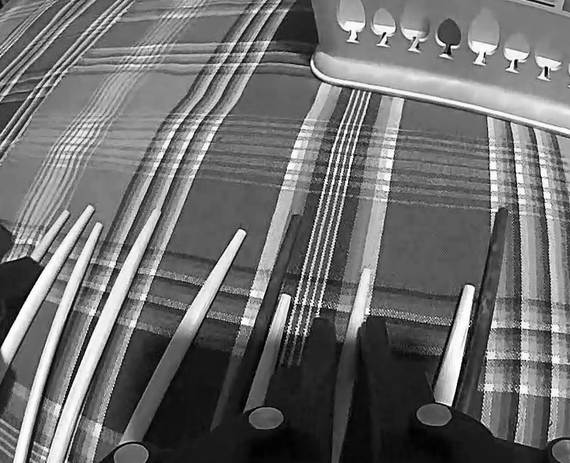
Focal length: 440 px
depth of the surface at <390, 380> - 0.09m.
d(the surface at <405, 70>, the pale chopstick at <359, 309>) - 0.11m.
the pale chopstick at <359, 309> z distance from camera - 0.13m.
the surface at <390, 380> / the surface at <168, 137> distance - 0.15m.
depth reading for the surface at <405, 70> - 0.18m.
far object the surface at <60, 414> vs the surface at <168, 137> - The surface at <168, 137>.
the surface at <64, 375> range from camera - 0.14m.
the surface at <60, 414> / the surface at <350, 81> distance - 0.18m.
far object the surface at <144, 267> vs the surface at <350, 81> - The surface at <350, 81>.
